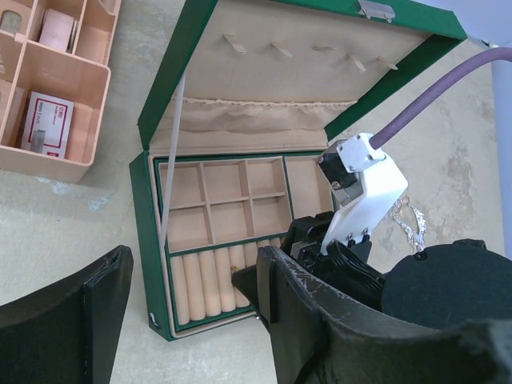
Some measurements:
- the box at (139,216) sideways correction (meters): 0.069 to the left
- forward reach from the jaw tips to the box at (139,216) (meters): 0.134
